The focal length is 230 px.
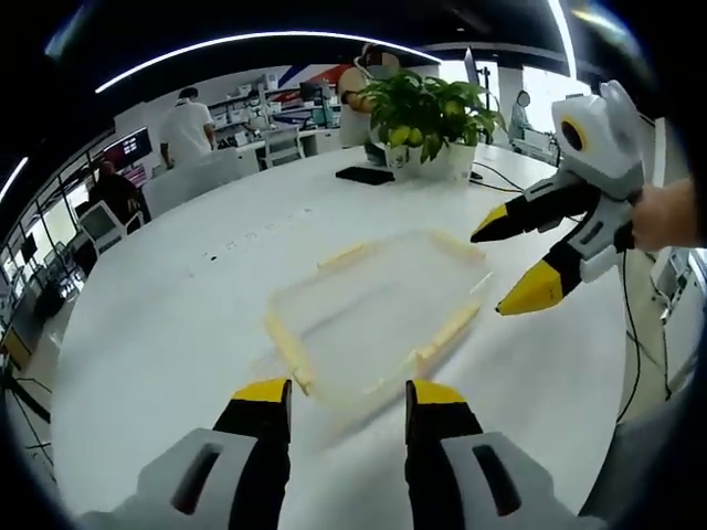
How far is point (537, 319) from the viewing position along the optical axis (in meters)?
0.200

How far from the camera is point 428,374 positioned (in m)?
0.180

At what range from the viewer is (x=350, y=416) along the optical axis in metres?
0.158

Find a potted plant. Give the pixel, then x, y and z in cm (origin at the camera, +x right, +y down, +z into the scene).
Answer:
[425,110], at (18.1, -38.8, 43.7)

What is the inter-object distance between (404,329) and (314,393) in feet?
0.344

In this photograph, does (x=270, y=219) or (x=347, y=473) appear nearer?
(x=347, y=473)

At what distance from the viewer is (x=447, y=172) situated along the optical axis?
0.536 meters

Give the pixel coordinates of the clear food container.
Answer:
(376, 320)

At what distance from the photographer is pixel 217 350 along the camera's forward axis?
0.212m

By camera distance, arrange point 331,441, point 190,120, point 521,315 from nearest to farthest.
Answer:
point 331,441 → point 521,315 → point 190,120

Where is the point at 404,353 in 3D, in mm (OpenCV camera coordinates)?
(50, 73, 199)

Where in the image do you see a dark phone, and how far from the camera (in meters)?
(365, 175), 0.602 meters

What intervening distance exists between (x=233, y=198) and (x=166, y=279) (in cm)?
38.1

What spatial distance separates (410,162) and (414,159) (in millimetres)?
22

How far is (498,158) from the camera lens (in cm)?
91.9

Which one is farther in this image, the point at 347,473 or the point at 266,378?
the point at 266,378

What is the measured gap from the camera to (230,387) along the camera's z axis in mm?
180

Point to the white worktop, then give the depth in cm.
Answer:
[166, 331], 23.2 cm

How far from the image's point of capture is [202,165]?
0.737 meters

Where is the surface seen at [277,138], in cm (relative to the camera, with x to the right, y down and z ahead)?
(-92.0, -172.4, 252.8)

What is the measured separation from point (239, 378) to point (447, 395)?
186mm
